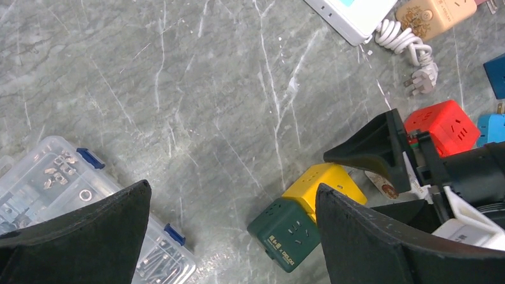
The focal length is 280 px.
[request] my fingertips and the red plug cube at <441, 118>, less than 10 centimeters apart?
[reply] no
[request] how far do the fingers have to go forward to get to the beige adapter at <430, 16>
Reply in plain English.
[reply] 25.9 centimeters forward.
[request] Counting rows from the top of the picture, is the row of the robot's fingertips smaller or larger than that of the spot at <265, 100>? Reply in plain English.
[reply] The row number is larger for the robot's fingertips.
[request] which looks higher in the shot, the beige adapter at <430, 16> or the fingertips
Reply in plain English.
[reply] The beige adapter at <430, 16> is higher in the shot.
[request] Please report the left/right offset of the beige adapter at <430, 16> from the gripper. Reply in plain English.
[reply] It's 22.9 centimeters to the right.
